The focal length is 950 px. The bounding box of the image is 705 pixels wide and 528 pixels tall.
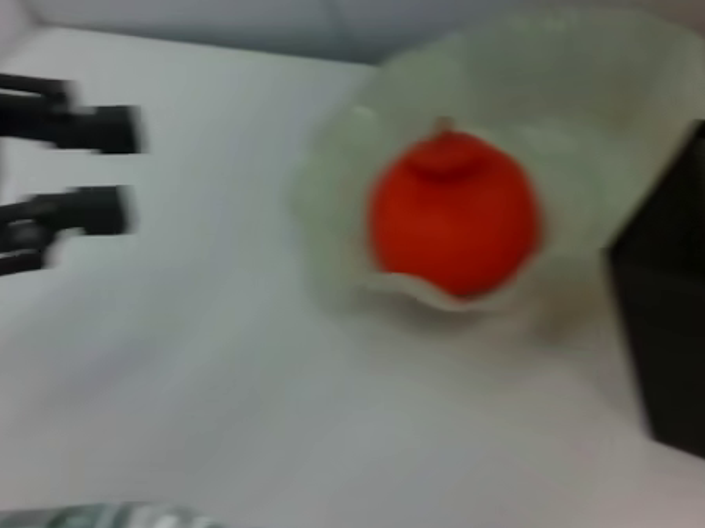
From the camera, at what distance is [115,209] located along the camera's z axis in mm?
384

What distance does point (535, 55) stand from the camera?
53.1cm

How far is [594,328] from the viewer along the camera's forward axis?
1.432 ft

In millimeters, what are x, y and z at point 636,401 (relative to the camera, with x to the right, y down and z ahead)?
(118, 57, 403)

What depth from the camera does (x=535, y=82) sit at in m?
0.54

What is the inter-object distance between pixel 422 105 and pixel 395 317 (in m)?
0.13

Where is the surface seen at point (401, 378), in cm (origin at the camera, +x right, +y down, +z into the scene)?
(2.4, 5.5, 45.7)

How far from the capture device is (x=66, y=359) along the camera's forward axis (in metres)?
0.56

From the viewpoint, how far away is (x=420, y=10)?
62.7cm

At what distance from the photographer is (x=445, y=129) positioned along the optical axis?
0.46m

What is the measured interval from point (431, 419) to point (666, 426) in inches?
4.11

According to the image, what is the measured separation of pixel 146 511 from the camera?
0.40 m

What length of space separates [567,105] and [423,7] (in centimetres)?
14.4

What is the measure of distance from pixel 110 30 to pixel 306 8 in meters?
0.27

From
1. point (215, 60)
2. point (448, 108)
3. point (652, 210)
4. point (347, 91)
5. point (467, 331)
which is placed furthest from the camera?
point (215, 60)

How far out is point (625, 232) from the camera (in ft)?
1.06

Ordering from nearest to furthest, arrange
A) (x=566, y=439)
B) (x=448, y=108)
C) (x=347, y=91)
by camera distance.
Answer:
(x=566, y=439)
(x=448, y=108)
(x=347, y=91)

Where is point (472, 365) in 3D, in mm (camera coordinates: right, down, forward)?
(56, 47, 447)

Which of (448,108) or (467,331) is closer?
(467,331)

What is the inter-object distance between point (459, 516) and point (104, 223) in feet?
0.62

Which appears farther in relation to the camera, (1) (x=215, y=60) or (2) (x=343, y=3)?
(1) (x=215, y=60)

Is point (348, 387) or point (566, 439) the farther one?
point (348, 387)

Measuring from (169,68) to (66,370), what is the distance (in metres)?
0.32
